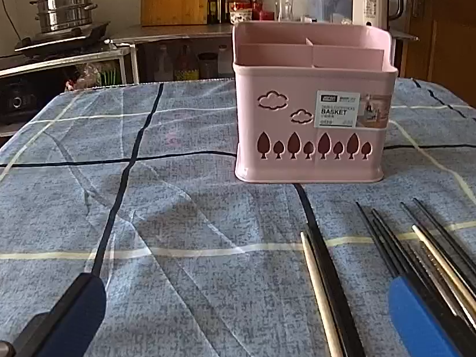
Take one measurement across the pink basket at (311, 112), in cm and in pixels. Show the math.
Physical size ≈ 13.8 cm
Edge pixels: (236, 102), (391, 102)
Apparent size = 391 - 236 = 155 px
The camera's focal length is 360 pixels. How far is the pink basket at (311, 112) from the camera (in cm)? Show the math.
Depth = focal length · physical size / apparent size = 360 · 13.8 / 155 = 32.1 cm
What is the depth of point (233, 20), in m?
1.436
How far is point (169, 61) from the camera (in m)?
1.514
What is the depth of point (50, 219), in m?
0.277
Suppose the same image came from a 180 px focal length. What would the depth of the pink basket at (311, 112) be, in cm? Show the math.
Depth = focal length · physical size / apparent size = 180 · 13.8 / 155 = 16.0 cm
